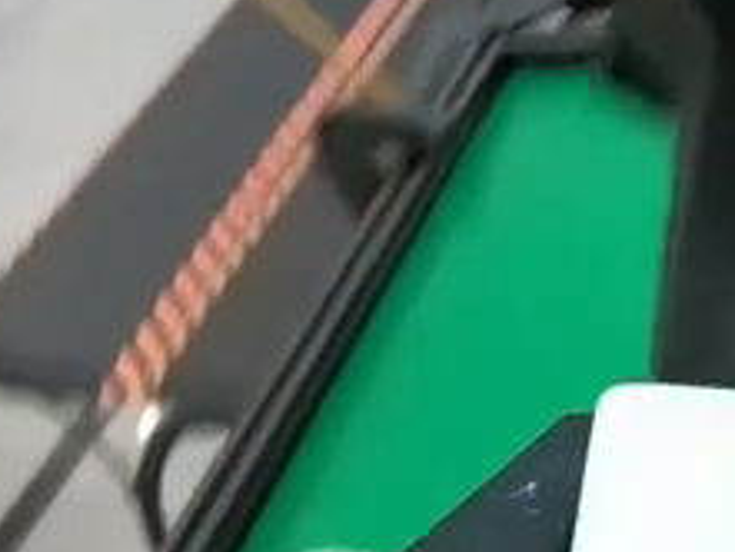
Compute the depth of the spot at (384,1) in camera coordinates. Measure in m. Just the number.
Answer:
2.542
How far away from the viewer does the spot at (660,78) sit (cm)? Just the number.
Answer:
20.5
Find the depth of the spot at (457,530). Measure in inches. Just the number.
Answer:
3.1
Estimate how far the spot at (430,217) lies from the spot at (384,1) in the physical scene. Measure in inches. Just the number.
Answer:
82.4
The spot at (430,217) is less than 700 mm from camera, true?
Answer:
Yes.
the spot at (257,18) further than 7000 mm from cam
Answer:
No.
